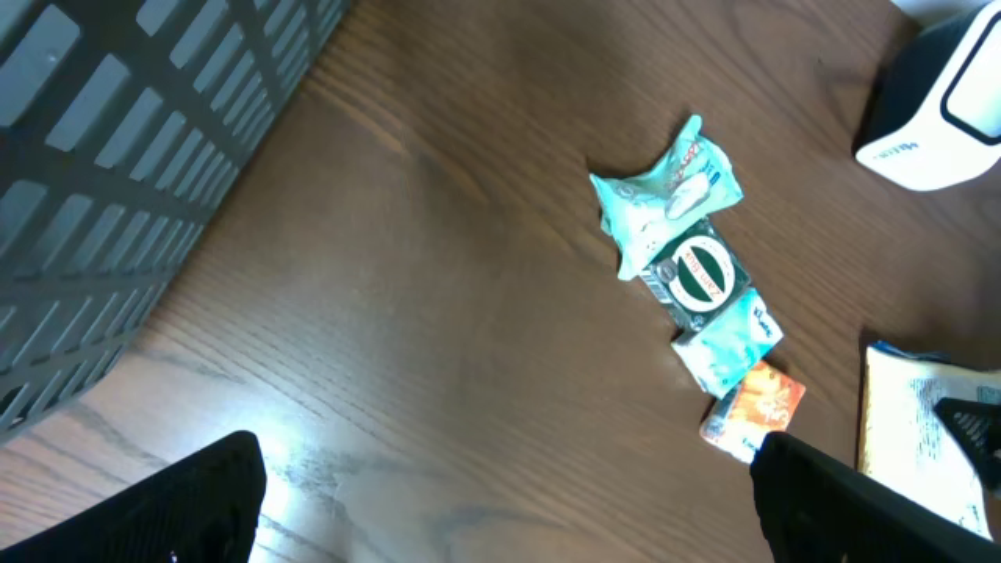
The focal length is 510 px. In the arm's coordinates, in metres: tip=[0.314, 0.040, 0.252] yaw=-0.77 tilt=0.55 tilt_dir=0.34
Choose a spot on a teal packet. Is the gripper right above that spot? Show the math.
Teal packet: pixel (654, 202)
Where the gripper would land: (401, 343)
Gap right in the image ~ 0.169 m
Gap up in the image ~ 0.100 m
Image right, in the arm's axes = (cos(yaw), sin(yaw)) = (cos(-0.77), sin(-0.77)) = (0.718, -0.696)
Image up, in the arm's axes = (-sin(yaw), cos(yaw)) = (0.696, 0.718)
Move = gap right * image right + gap up * image up = 0.169 * (0.718, -0.696) + 0.100 * (0.696, 0.718) = (0.191, -0.046) m
New position = tip + move = (0.314, 0.040) + (0.191, -0.046) = (0.505, -0.006) m
Distance to move = sqrt(0.191**2 + (-0.046)**2) = 0.196 m
Lined up (within 0.02 m)? 0.196 >= 0.02, so no
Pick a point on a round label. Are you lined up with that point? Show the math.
Round label: pixel (704, 282)
Where the gripper would land: (401, 343)
Gap right in the image ~ 0.218 m
Gap up in the image ~ 0.045 m
Image right, in the arm's axes = (cos(yaw), sin(yaw)) = (cos(-0.77), sin(-0.77)) = (0.718, -0.696)
Image up, in the arm's axes = (-sin(yaw), cos(yaw)) = (0.696, 0.718)
Move = gap right * image right + gap up * image up = 0.218 * (0.718, -0.696) + 0.045 * (0.696, 0.718) = (0.188, -0.119) m
New position = tip + move = (0.314, 0.040) + (0.188, -0.119) = (0.502, -0.079) m
Distance to move = sqrt(0.188**2 + (-0.119)**2) = 0.222 m
Lined up (within 0.02 m)? 0.222 >= 0.02, so no
